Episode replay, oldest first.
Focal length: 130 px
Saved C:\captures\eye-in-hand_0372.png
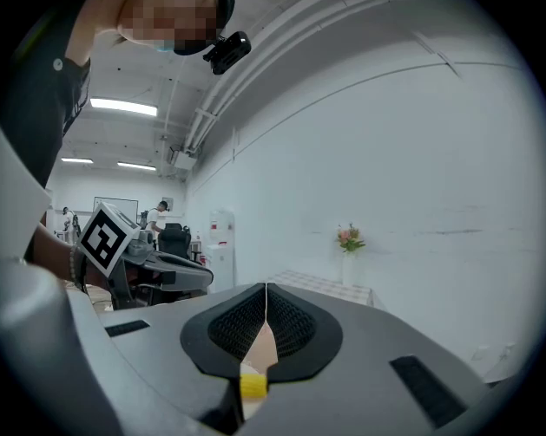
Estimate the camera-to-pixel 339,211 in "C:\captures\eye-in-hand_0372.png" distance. 2.5ft
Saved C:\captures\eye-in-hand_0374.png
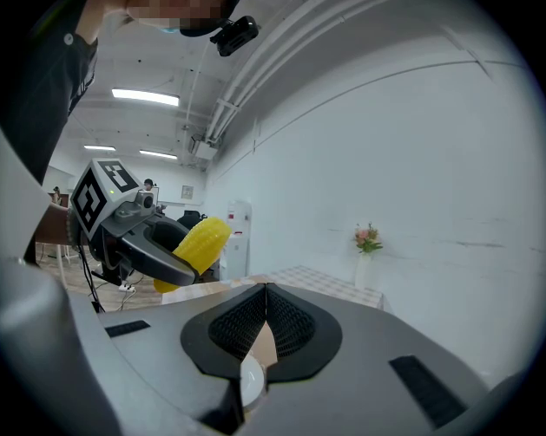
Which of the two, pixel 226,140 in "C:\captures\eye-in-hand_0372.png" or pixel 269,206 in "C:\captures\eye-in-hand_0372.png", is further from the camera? pixel 226,140 in "C:\captures\eye-in-hand_0372.png"
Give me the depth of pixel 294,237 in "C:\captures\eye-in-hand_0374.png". 3.6ft
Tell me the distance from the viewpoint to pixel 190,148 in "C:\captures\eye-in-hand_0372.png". 7.8ft
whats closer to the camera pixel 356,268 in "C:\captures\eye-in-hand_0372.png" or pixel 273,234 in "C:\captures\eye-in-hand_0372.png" pixel 356,268 in "C:\captures\eye-in-hand_0372.png"
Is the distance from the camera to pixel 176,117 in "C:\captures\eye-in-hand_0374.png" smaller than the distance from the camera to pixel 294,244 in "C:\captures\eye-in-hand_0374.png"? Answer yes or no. no
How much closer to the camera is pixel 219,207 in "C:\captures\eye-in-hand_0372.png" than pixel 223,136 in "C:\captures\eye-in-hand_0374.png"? 4.1ft
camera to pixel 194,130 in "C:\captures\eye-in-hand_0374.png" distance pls 8.8ft
